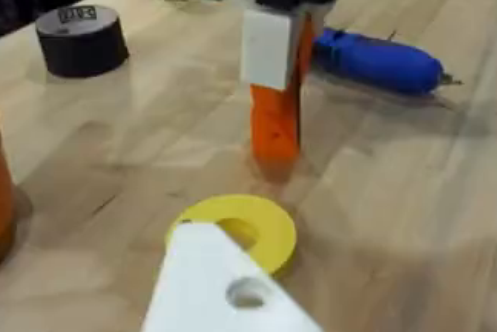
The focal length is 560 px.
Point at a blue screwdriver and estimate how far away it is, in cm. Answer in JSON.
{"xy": [379, 63], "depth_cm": 55.9}
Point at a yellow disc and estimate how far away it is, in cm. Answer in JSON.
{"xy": [250, 217], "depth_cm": 39.6}
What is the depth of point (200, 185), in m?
0.449
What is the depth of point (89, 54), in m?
0.581
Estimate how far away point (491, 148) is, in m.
0.498
